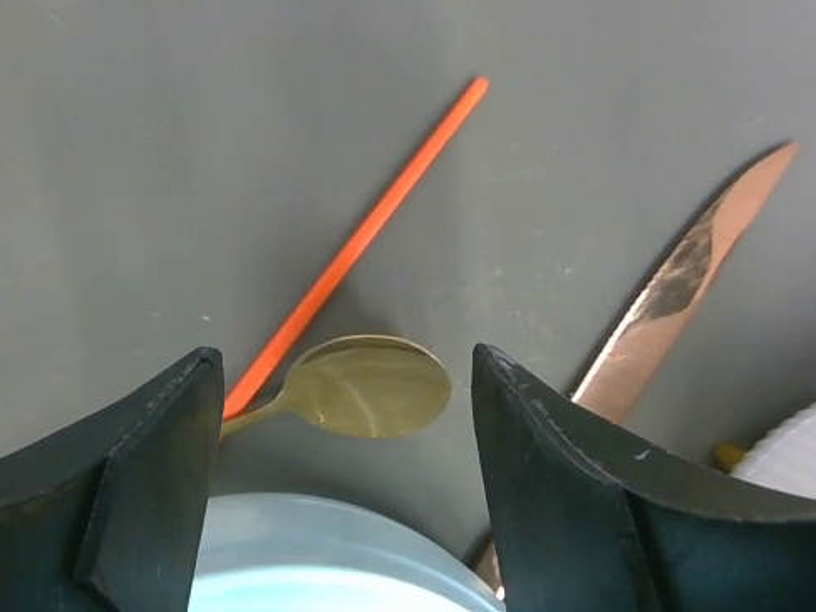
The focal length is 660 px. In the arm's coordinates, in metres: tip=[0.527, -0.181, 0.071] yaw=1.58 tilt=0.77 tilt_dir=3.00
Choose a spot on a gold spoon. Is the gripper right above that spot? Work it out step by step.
Gold spoon: at (371, 386)
Going straight down, the gripper lands at: (324, 324)
Offset right in the picture ≈ 0.011 m
Offset up in the picture ≈ -0.015 m
Picture right, in the arm's axes = (cos(yaw), sin(yaw)) = (cos(1.58), sin(1.58)) = (-0.009, 1.000)
Picture up, in the arm's axes = (-sin(yaw), cos(yaw)) = (-1.000, -0.009)
Move = offset right × picture right + offset up × picture up = 0.011 × (-0.009, 1.000) + (-0.015) × (-1.000, -0.009) = (0.015, 0.011) m
New position = tip + move = (0.527, -0.181) + (0.015, 0.011) = (0.542, -0.170) m
Distance to move = √(0.015² + 0.011²) = 0.019 m
Lined up (within 0.02 m)? 0.019 < 0.02, so yes
